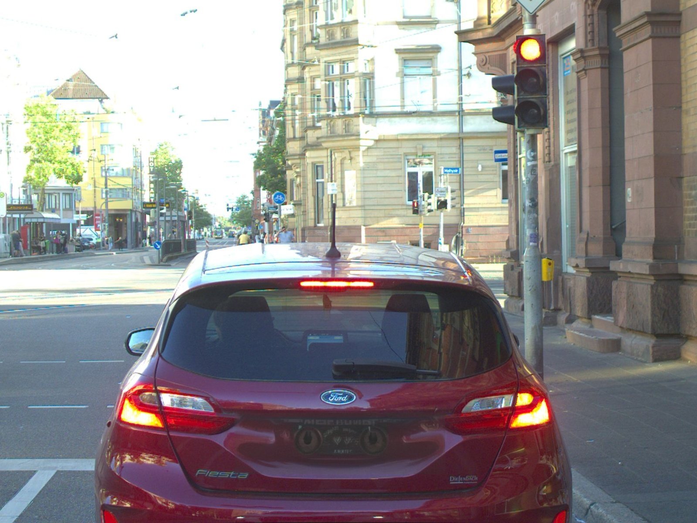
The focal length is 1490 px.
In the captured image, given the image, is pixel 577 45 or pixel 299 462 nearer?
pixel 299 462

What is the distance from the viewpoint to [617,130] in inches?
708

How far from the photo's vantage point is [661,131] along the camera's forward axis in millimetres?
15344

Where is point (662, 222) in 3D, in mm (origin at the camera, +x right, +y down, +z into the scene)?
(3216, -397, 15325)

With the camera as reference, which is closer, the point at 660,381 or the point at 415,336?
the point at 415,336

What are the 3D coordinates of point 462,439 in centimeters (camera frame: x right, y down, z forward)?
(38, 58, 494)

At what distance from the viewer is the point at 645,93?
52.5 ft

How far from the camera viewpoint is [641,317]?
15905 millimetres

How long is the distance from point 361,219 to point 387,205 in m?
1.33

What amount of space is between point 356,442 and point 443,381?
37cm

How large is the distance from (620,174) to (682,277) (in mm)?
3100

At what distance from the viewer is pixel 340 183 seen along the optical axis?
69.9 m

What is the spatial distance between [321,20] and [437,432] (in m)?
66.6

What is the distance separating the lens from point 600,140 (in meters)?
18.2

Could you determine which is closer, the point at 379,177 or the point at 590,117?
the point at 590,117

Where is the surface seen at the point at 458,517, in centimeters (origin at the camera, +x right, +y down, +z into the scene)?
(36, 82, 484)

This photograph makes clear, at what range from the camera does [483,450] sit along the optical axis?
16.1ft

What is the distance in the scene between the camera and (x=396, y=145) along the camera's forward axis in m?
63.5

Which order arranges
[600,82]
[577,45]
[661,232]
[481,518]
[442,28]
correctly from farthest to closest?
[442,28] > [577,45] > [600,82] > [661,232] > [481,518]

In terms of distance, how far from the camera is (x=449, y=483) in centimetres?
485

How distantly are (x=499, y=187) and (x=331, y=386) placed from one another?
192ft

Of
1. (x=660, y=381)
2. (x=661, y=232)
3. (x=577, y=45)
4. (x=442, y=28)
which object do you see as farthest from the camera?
(x=442, y=28)

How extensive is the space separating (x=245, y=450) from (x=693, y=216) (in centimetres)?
1111
